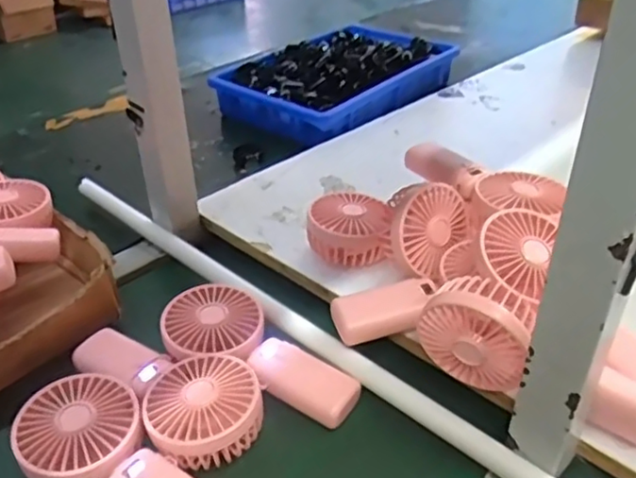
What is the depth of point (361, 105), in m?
0.95
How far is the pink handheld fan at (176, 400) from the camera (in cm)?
51.4
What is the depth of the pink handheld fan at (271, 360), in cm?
53.3
